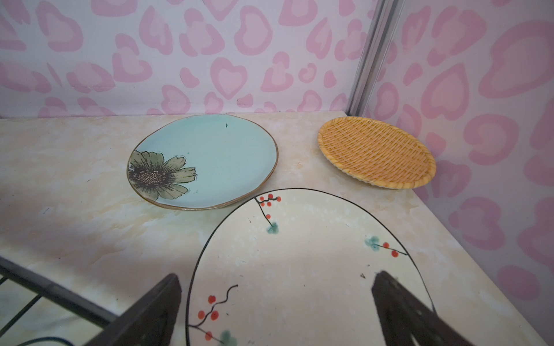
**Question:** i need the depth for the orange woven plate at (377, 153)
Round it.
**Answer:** 32 cm.

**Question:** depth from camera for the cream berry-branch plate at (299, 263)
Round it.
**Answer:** 19 cm.

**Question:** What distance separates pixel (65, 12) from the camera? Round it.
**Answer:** 30 cm.

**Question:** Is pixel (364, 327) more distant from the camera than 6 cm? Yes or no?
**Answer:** Yes.

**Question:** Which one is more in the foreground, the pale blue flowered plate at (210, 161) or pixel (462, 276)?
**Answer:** Pixel (462, 276).

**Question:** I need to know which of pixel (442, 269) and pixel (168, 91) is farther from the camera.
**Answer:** Pixel (168, 91).

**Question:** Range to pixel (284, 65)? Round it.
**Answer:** 40 cm.

